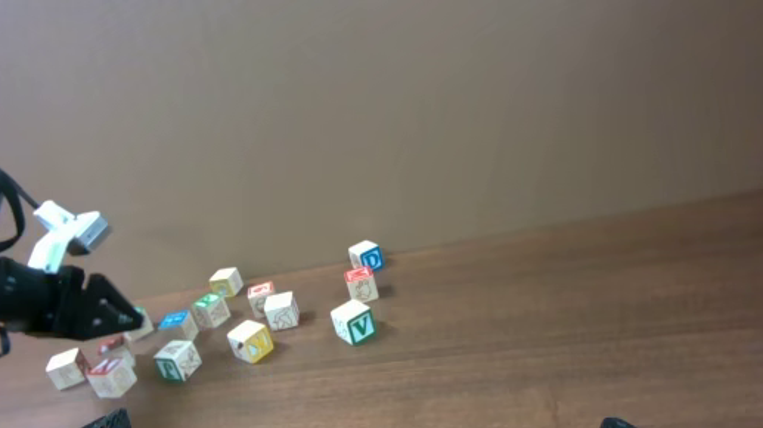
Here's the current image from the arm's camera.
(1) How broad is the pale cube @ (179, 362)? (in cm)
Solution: roughly 4.1 centimeters
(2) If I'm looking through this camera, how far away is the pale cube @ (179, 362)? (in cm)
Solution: roughly 46.8 centimeters
